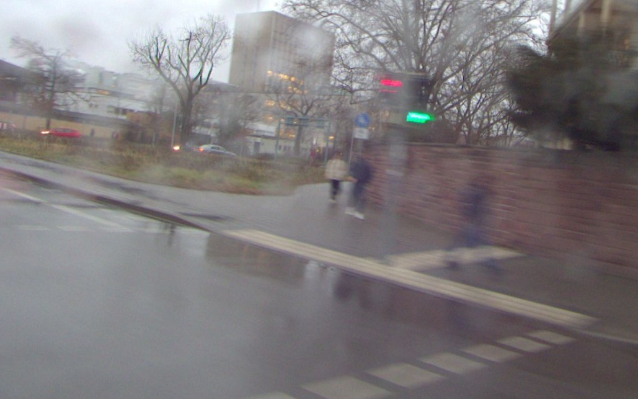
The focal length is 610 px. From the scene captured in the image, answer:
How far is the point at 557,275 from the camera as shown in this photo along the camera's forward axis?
11.0m

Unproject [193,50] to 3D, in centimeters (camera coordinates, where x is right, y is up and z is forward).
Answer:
(-958, 1103, 4758)

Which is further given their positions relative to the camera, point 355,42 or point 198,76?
point 198,76

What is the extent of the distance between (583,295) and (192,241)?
6.41m

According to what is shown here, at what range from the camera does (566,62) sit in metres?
10.7

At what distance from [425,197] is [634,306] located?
9175mm

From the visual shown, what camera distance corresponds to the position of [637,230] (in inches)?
448

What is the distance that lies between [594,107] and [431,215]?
696cm

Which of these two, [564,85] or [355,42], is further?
[355,42]

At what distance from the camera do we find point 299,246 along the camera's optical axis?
11460mm

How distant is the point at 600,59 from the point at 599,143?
8.24 ft

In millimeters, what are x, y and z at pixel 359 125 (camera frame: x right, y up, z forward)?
(1727, 2980, 25454)

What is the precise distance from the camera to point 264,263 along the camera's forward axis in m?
9.35

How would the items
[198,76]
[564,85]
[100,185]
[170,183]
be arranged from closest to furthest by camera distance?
[564,85] → [100,185] → [170,183] → [198,76]

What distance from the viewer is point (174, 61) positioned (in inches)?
1914

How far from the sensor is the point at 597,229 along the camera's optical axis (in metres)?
12.1

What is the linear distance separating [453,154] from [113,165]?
47.2 feet

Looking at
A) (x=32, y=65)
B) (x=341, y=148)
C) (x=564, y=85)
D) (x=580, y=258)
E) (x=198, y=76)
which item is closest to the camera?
(x=564, y=85)

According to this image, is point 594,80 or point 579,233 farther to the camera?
point 579,233

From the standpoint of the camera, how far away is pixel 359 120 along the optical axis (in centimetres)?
2543

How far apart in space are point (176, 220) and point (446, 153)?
773 centimetres

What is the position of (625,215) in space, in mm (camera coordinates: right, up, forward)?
(6035, -311, 11600)

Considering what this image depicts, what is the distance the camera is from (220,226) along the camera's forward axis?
12.7 metres
